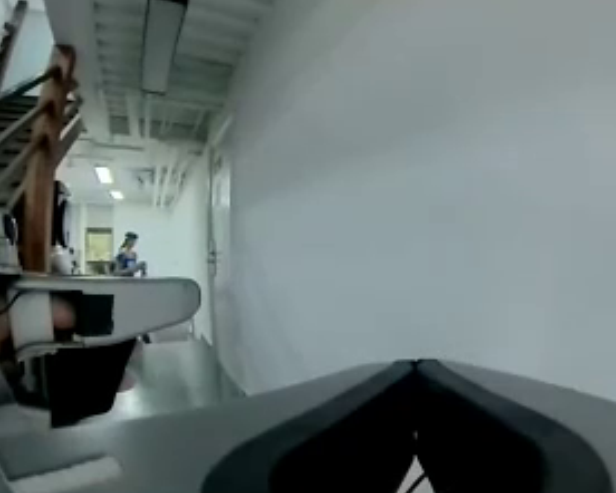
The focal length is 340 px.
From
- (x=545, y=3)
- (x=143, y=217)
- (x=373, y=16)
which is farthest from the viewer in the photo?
(x=143, y=217)

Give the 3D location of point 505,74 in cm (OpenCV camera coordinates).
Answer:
(34.7, -31.5, 48.8)

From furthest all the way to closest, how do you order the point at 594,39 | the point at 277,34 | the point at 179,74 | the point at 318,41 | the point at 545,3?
the point at 179,74
the point at 277,34
the point at 318,41
the point at 545,3
the point at 594,39

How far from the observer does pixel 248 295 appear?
6.997ft

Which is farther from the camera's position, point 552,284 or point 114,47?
point 114,47

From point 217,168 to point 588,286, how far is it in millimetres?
3198

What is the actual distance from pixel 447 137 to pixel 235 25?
7.282 ft

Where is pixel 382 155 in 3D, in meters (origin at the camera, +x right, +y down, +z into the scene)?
(0.189, -0.240, 0.846)

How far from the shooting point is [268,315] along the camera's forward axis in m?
1.77

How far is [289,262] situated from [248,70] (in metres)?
1.59

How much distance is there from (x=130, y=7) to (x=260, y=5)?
35.35 inches

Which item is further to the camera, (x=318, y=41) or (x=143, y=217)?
(x=143, y=217)

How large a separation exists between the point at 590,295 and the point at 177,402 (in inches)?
106.34

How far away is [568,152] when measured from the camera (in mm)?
399

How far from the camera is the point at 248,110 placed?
2.18 metres

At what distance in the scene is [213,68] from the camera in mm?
2810

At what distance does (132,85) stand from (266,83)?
1805 mm

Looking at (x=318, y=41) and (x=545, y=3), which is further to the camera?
(x=318, y=41)

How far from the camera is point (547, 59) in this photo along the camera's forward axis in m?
0.41

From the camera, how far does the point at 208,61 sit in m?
2.70

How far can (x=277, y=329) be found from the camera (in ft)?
5.45

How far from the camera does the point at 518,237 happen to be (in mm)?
495

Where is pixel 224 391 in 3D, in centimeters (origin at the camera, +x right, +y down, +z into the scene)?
(-66.6, 110.0, 260.9)
